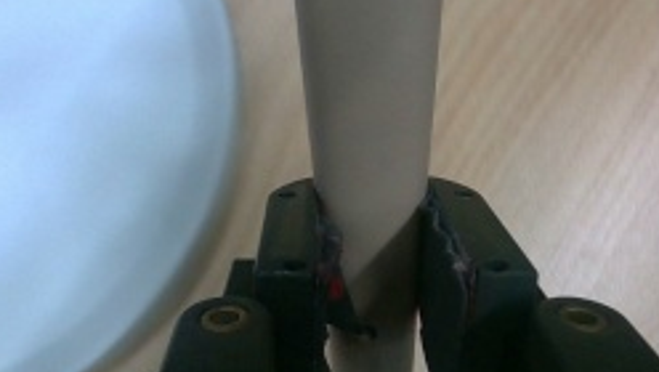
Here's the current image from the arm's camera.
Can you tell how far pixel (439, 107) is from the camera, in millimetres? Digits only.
192
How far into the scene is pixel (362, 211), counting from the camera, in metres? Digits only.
0.089
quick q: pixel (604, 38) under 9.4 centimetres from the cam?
no
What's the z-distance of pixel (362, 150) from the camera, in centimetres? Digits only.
8.3
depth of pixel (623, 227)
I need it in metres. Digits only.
0.182
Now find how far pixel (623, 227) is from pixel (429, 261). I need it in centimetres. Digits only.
11.8
